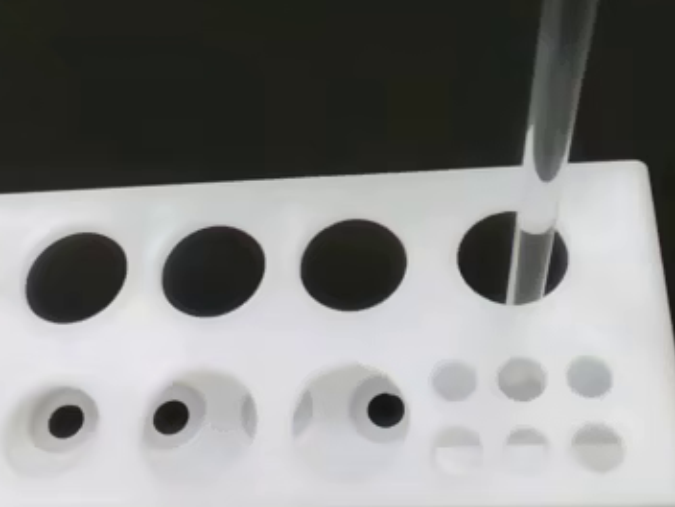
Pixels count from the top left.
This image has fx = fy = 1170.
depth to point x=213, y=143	36.0 centimeters
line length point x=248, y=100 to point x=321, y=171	3.7 centimeters
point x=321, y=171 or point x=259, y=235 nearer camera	point x=259, y=235
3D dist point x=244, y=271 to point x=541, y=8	12.8 centimeters
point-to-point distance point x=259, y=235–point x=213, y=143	12.7 centimeters
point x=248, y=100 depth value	36.7 centimeters
